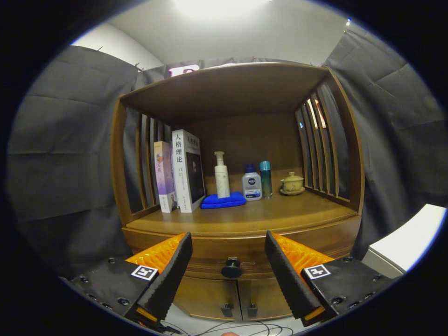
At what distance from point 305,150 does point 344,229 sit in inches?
15.68

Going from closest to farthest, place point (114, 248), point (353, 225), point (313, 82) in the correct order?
1. point (353, 225)
2. point (313, 82)
3. point (114, 248)

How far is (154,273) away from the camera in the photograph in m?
0.061

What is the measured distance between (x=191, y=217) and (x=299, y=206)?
28.5 centimetres

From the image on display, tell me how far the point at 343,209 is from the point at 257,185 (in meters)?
0.283

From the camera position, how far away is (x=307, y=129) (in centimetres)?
46.9

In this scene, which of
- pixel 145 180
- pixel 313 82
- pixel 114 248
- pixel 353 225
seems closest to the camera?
pixel 353 225

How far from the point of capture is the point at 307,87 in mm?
348

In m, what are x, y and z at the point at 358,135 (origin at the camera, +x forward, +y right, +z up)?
(0.212, 0.272, 0.080)

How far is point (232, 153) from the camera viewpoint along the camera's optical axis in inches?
24.46

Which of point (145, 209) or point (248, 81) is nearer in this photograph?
point (248, 81)

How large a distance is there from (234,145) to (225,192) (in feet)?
0.764

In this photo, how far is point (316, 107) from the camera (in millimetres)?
372

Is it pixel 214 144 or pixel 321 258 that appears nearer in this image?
pixel 321 258

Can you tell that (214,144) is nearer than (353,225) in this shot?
No

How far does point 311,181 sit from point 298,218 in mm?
285

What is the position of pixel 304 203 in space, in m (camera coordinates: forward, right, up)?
(0.373, 0.224, -0.113)

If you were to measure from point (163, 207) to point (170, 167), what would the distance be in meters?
0.141

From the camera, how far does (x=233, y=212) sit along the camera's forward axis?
0.384 meters

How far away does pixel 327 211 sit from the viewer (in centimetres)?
27.7

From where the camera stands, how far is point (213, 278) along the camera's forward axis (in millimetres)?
243

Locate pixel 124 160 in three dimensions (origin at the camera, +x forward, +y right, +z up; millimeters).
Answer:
(793, -606, 57)

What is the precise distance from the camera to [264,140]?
1.982ft
